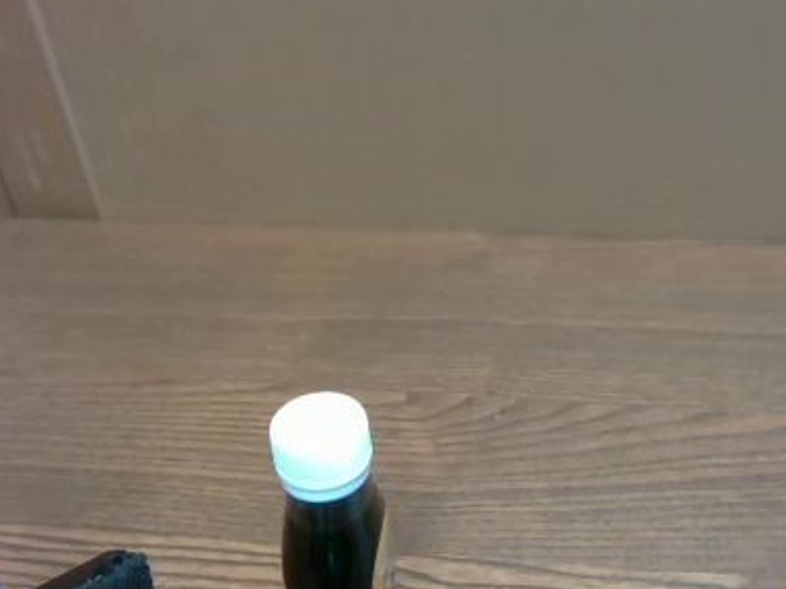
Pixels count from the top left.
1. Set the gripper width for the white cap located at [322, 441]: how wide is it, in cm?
Approximately 2.8 centimetres
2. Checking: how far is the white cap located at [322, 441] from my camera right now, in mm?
Approximately 196 millimetres
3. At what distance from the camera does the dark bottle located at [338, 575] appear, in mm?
Approximately 208 millimetres
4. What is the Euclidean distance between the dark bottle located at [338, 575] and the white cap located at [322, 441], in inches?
Approximately 1.8 inches
